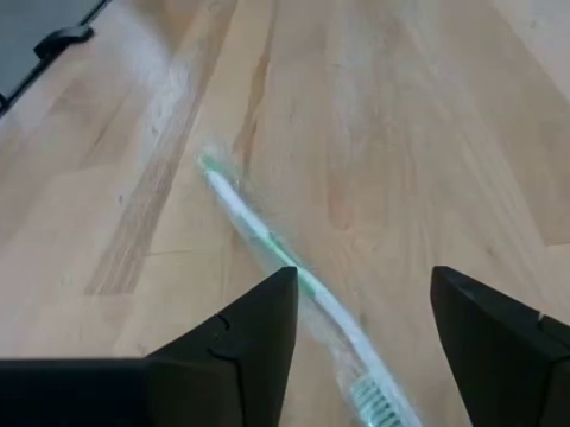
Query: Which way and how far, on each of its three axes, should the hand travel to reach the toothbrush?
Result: 1 centimeter to the right, 5 centimeters down and 1 centimeter forward.
